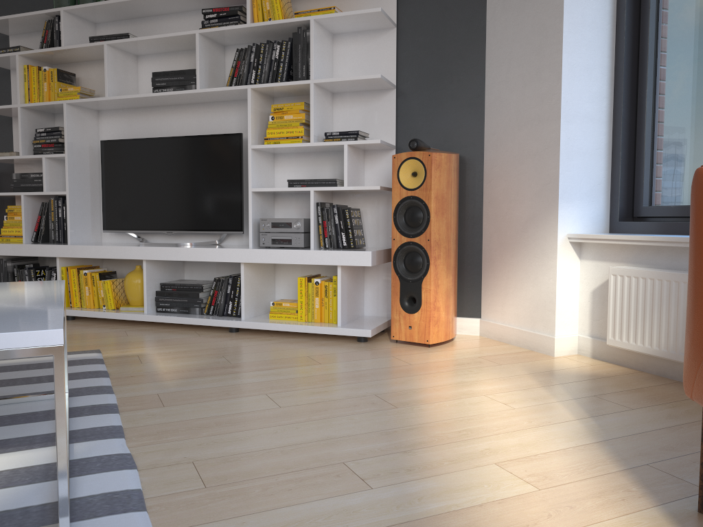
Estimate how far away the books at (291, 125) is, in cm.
366.3
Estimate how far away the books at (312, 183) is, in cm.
362.1
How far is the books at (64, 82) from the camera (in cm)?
421.6
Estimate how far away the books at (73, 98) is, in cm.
417.3
